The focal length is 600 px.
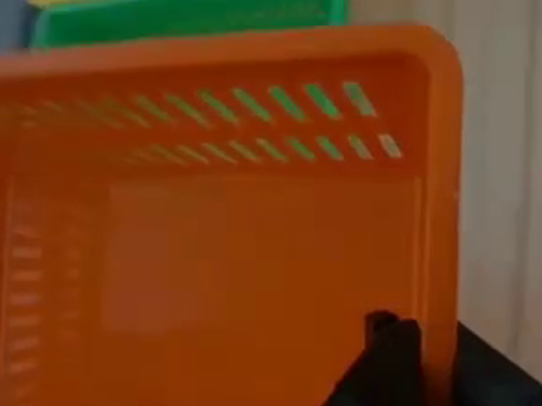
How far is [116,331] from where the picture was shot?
18.0cm

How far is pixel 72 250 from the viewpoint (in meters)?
0.188

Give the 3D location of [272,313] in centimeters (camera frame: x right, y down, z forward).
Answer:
(0.1, 3.0, 16.3)

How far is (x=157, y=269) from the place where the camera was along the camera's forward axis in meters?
0.178

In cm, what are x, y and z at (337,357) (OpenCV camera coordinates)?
(1.8, 4.1, 15.5)

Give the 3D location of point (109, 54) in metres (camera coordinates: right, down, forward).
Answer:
(-0.027, -0.025, 0.110)

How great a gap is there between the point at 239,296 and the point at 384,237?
1.73 inches

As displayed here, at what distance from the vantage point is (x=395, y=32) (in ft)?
0.300

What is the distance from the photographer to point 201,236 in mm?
174

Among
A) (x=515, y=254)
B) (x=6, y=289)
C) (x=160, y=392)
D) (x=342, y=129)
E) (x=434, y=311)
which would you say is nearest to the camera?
(x=434, y=311)

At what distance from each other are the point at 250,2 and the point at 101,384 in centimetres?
17.5

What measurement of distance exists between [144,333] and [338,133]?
0.284ft

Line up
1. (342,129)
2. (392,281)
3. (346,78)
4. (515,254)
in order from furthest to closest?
(515,254), (392,281), (342,129), (346,78)

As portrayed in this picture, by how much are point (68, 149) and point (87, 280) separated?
42 mm

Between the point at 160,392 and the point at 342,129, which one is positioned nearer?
the point at 342,129

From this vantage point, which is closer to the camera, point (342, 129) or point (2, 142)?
point (342, 129)

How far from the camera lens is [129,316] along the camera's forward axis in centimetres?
17.9

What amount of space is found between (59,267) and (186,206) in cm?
4.4

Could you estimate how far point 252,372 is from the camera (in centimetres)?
16.3

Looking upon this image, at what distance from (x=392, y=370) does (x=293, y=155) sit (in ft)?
0.266

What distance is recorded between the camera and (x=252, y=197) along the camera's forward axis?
0.557 ft

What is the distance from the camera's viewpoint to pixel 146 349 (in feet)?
0.577
